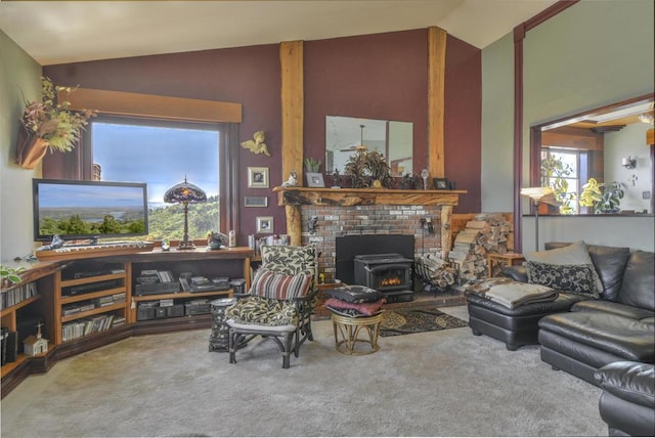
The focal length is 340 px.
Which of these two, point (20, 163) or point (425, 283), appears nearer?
point (20, 163)

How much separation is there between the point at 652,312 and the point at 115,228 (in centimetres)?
357

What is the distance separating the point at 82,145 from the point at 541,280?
4398mm

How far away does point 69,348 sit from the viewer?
2.76 metres

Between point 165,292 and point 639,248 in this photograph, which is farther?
point 165,292

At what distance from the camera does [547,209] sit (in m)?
0.81

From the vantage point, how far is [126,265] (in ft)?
10.6

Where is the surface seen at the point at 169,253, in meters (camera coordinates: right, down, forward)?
(-1.54, 0.33, 3.36)

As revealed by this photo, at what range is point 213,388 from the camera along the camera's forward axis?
2.24m

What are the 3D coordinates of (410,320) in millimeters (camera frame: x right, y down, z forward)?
(901, 1100, 3719)

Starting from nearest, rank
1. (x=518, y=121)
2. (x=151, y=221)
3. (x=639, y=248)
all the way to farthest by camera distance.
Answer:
(x=639, y=248) < (x=518, y=121) < (x=151, y=221)

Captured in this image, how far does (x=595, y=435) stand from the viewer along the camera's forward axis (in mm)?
1735

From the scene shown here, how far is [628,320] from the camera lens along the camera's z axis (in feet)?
2.60

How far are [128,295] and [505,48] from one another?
349cm

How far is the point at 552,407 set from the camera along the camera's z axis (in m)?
1.99

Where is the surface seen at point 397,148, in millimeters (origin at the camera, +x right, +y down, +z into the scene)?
(945, -945, 4641)

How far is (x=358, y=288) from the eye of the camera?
9.84 feet

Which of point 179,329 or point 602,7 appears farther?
point 179,329

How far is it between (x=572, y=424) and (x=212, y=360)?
7.78 ft

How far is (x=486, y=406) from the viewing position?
200 cm

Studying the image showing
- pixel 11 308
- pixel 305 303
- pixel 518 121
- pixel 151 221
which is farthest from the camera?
pixel 151 221

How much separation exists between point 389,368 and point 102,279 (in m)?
2.57

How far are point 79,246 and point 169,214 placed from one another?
91cm
